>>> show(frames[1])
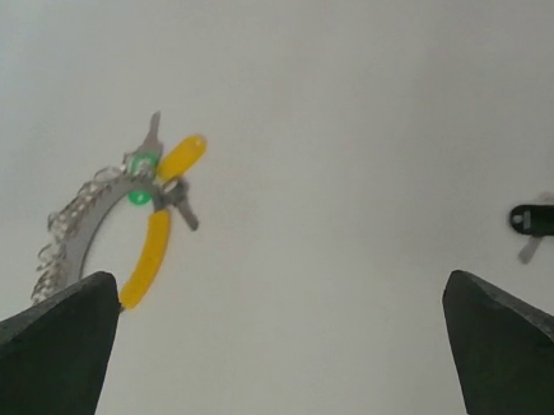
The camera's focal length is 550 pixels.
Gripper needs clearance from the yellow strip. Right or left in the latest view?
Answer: Right.
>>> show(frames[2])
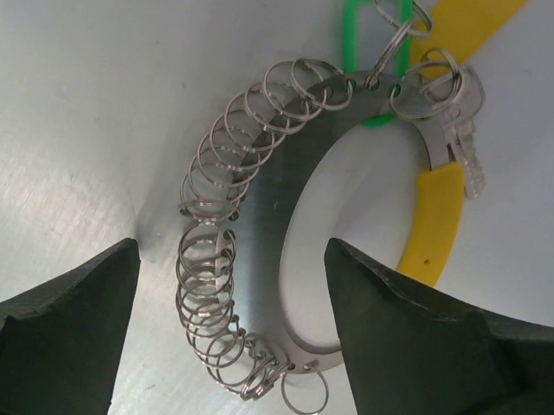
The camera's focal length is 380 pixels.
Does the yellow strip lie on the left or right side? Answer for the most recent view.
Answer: Right.
